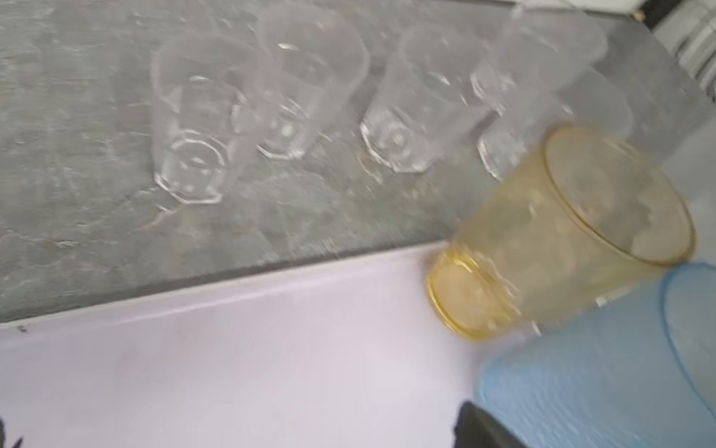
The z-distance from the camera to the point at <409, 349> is 37 cm.
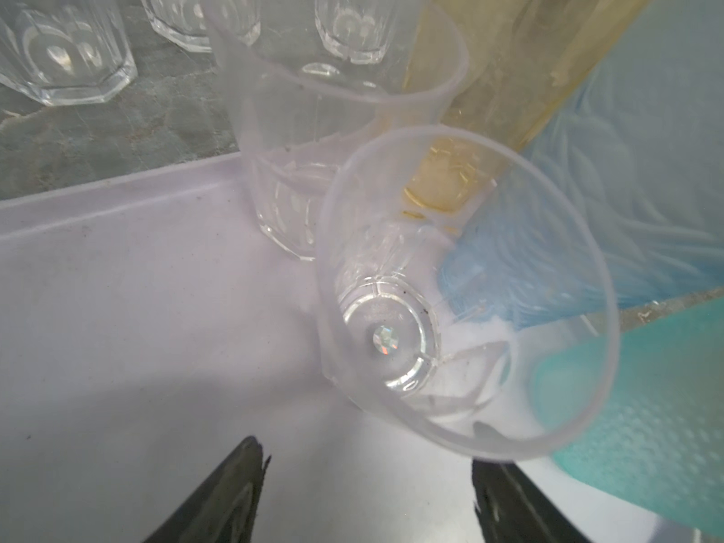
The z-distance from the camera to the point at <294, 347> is 15 cm.
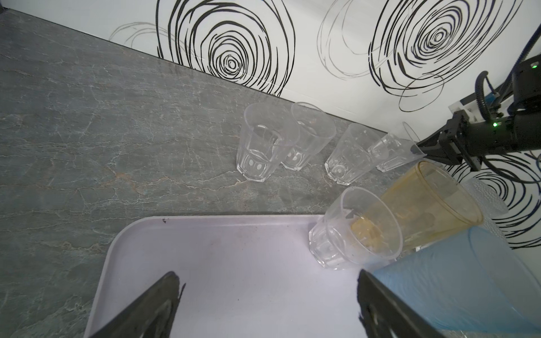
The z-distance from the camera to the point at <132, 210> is 22 cm.
